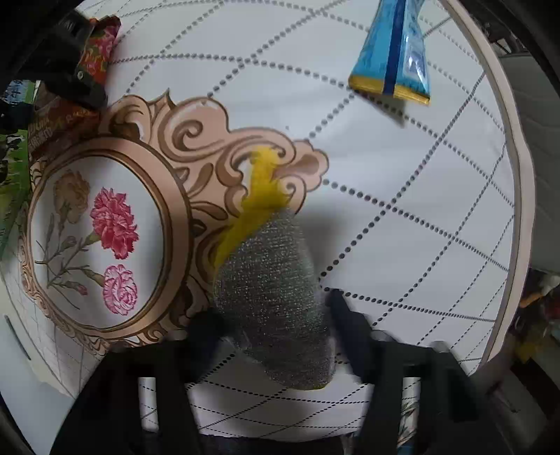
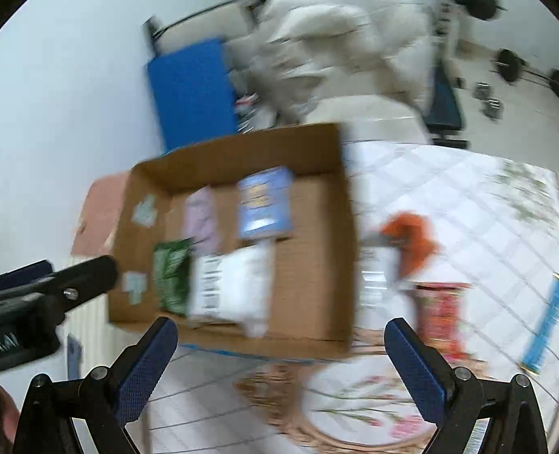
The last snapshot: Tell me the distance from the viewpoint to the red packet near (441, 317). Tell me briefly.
Around 27.3 centimeters.
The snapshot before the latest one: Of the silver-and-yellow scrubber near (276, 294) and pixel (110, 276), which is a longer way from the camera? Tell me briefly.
I think pixel (110, 276).
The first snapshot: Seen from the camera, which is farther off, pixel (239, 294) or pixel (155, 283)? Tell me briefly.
The more distant is pixel (155, 283).
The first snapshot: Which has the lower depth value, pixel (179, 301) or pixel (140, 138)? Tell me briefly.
The nearer one is pixel (140, 138).
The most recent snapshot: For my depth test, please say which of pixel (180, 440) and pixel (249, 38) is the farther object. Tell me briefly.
Pixel (249, 38), by depth.
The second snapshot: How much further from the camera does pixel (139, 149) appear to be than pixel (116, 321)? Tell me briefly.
Just about 48.2 centimeters.
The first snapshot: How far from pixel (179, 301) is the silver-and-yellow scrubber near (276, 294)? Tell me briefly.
Looks like 8.5 centimeters.
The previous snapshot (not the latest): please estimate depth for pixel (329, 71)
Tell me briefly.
Depth: 9.6 centimeters.
